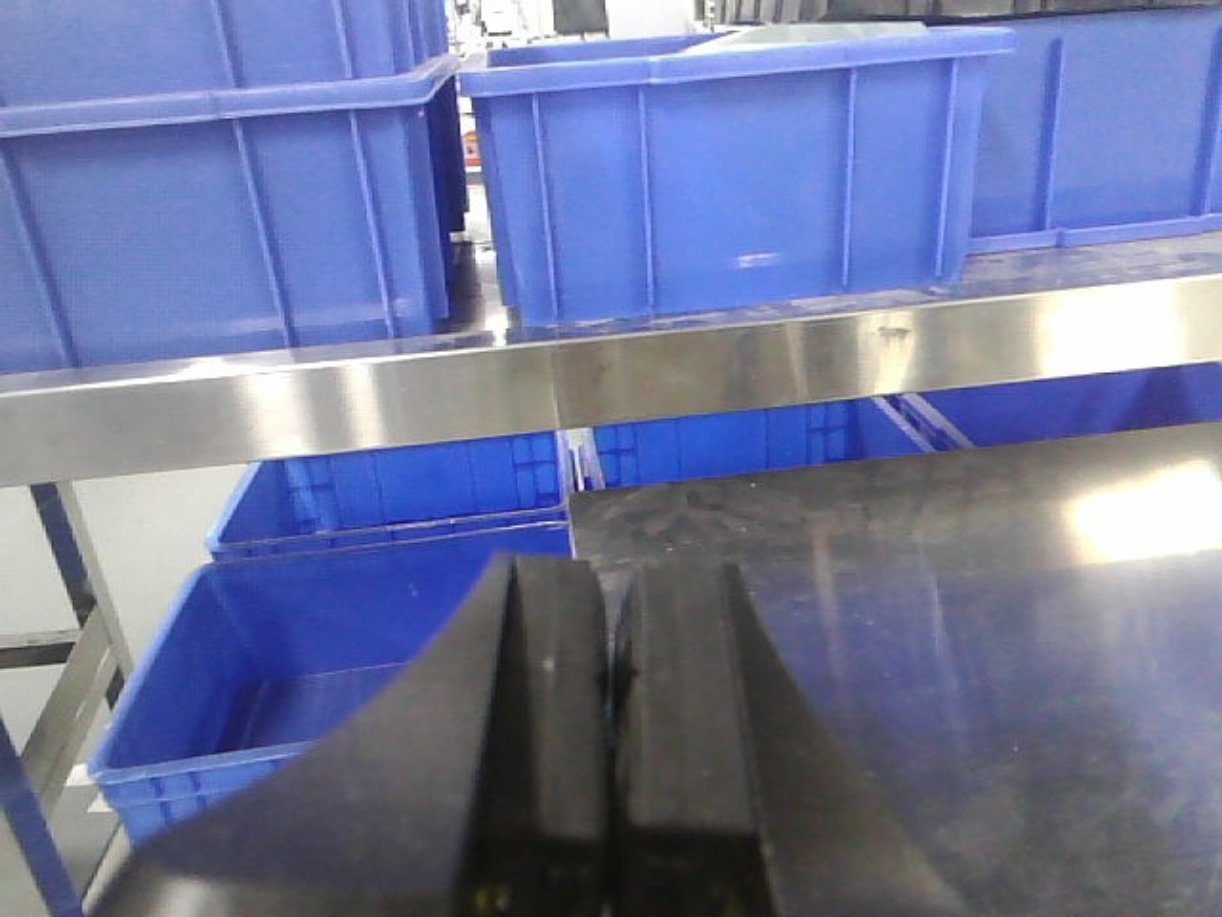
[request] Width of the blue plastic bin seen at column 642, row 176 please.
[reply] Approximately 16.0 centimeters
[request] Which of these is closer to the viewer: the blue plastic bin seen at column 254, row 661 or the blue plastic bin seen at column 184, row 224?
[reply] The blue plastic bin seen at column 184, row 224
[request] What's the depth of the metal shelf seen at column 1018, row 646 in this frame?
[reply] Approximately 44.0 centimeters
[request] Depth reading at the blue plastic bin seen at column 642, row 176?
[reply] Approximately 61.2 centimeters
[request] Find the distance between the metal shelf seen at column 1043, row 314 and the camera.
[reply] Approximately 59.8 centimeters
